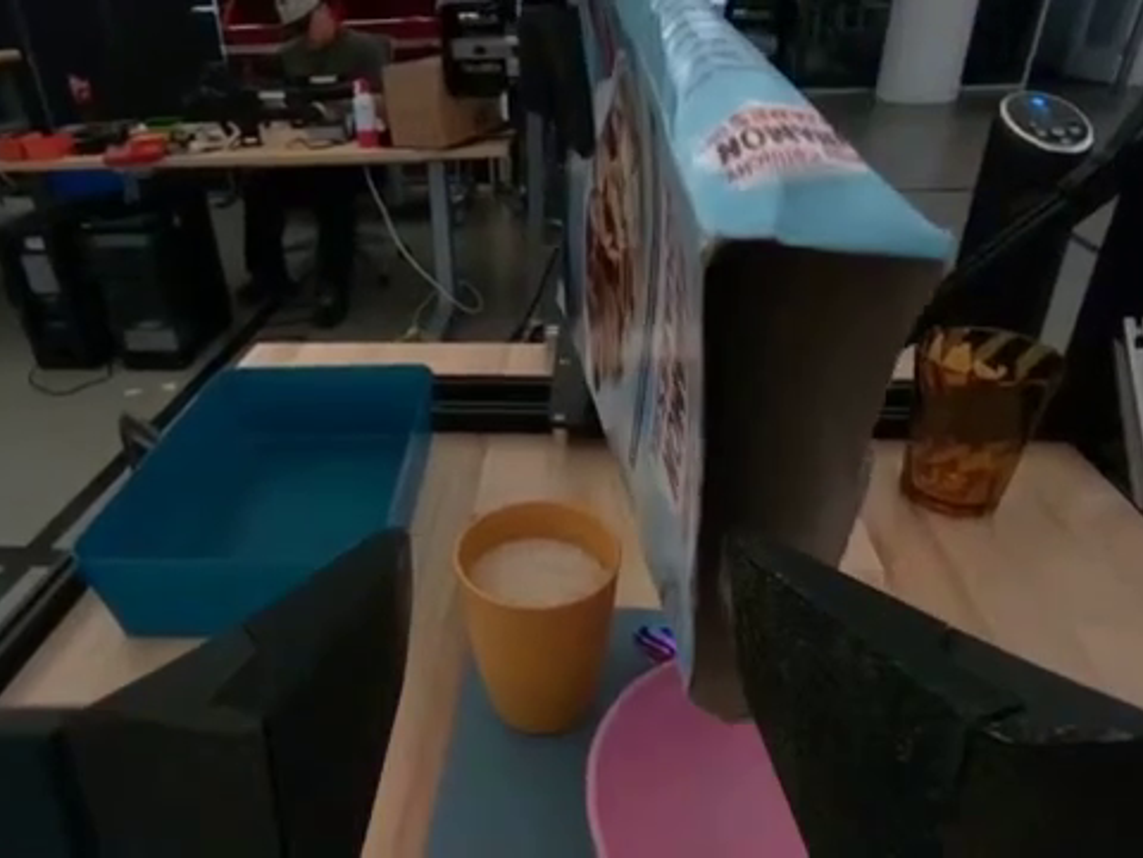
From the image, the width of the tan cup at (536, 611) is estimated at 6.9 cm.
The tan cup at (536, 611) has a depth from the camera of 33.7 cm.
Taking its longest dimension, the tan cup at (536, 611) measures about 11.7 cm.
